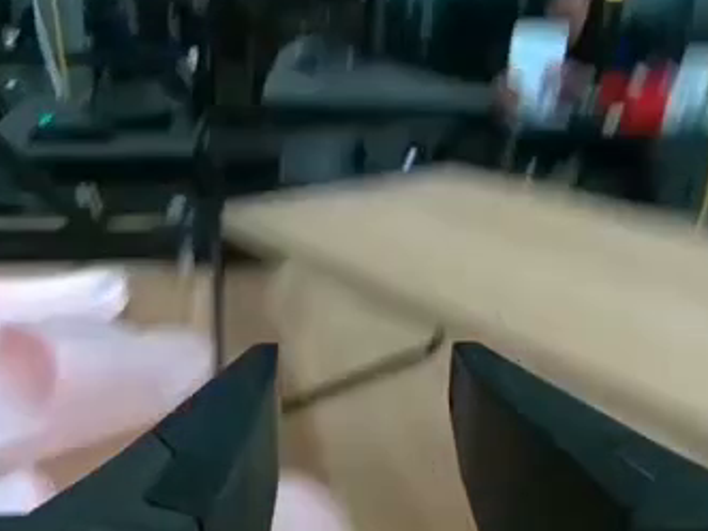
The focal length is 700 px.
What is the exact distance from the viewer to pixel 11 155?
676 millimetres

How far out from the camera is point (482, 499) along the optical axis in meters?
0.093

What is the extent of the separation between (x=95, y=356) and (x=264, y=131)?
367mm

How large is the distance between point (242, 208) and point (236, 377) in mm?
319

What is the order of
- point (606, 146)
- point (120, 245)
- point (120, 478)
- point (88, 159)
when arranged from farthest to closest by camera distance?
point (606, 146)
point (88, 159)
point (120, 245)
point (120, 478)

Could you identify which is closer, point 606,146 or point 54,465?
point 54,465

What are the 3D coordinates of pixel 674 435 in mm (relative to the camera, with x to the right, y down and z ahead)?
(94, 50, 210)

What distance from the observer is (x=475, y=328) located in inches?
10.33

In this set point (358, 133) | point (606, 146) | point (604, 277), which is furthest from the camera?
point (606, 146)

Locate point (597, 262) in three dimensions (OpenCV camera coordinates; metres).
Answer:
(0.115, -0.002, 0.338)

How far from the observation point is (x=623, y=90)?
2.562m

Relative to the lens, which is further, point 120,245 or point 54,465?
point 120,245

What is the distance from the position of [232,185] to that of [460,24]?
9.971ft

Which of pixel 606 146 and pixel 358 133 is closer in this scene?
pixel 358 133

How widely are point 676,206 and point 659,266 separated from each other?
3.168 metres

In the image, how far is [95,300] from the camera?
561mm

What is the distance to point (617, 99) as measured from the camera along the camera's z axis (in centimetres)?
254.9

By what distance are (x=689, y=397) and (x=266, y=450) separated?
0.577ft

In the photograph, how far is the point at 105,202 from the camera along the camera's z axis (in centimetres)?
95.6

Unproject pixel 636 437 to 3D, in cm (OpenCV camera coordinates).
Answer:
(3.0, 1.8, 7.7)

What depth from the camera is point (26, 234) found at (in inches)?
28.62

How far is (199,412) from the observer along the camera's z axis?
0.079 m
